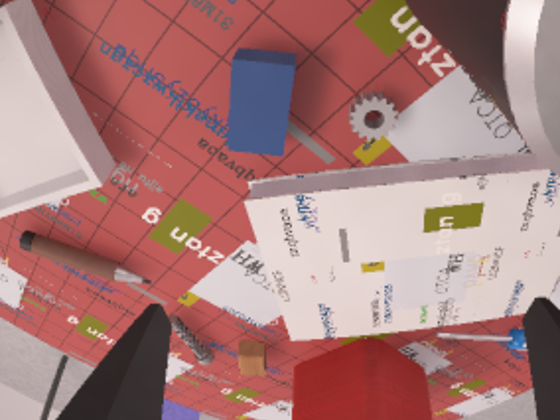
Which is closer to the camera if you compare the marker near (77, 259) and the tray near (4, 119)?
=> The tray is closer to the camera.
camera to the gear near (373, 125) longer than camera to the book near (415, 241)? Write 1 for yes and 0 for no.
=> 0
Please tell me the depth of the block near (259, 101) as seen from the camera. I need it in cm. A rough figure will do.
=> I'd say 17 centimeters.
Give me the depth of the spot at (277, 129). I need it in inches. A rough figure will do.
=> Estimated at 7 inches.
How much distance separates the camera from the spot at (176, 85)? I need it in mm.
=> It's 180 millimeters away.
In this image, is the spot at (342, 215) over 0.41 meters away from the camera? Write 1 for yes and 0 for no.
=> 0
